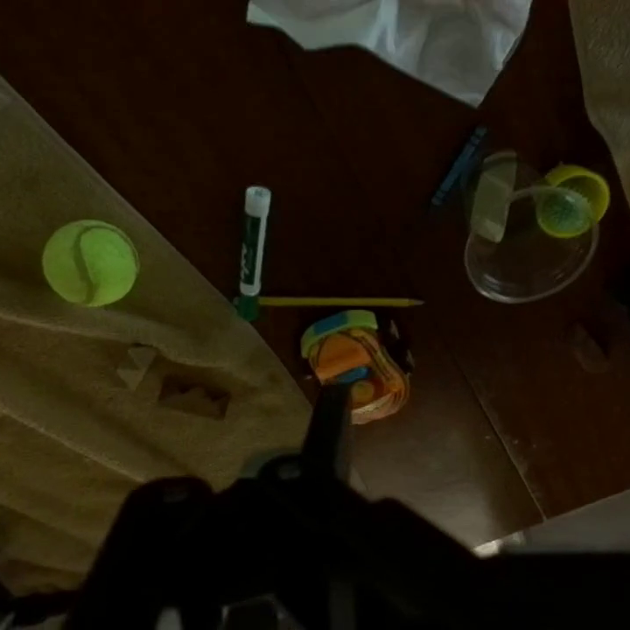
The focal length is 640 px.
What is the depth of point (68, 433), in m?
0.598
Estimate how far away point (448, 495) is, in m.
0.814
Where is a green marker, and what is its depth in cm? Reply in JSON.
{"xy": [257, 195], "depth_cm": 49.0}
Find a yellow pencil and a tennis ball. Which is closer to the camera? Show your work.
Yellow pencil: at (386, 303), depth ≈ 59.2 cm
Tennis ball: at (90, 256), depth ≈ 44.9 cm
Compare the depths: 44.9 < 59.2
Closer: tennis ball
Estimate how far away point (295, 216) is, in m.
0.519
